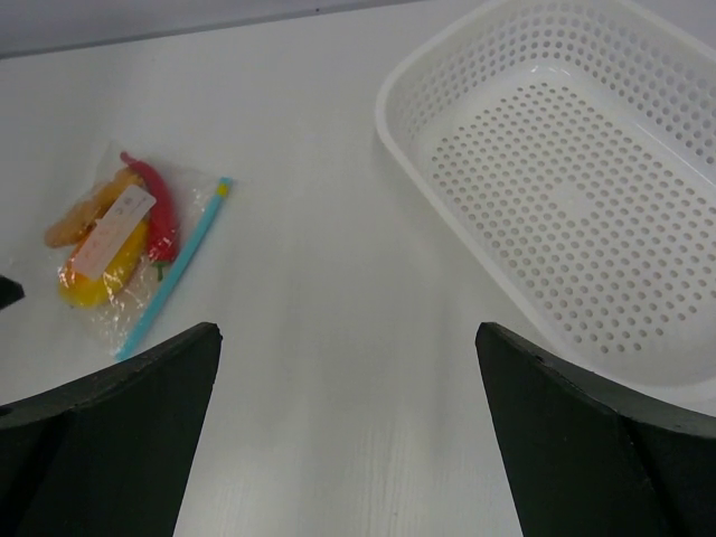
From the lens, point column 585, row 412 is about 0.082 meters away.
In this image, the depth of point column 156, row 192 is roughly 0.498 meters.
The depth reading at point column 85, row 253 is 0.456 meters.
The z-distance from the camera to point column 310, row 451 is 0.382 meters.
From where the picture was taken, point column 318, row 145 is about 0.501 meters away.
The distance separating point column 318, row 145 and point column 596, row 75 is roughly 0.294 meters.
